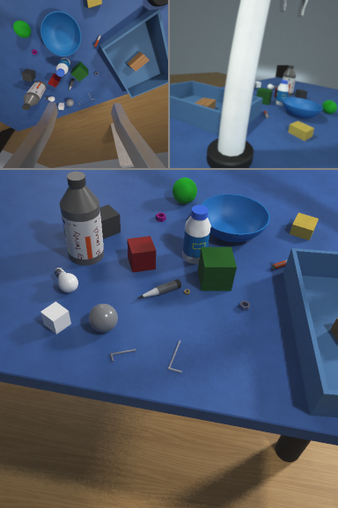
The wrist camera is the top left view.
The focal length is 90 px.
what depth is the ball located at (21, 29) at -> The depth is 319 mm.
What depth does the camera see the battery located at (97, 41) at? -> That's 374 mm.
Seen from the camera, which is farther off, the point at (146, 126) or the cube located at (79, 71)? -> Probably the point at (146, 126).
how far is it the ball located at (21, 29) to the nut located at (96, 73) -> About 346 mm apart.
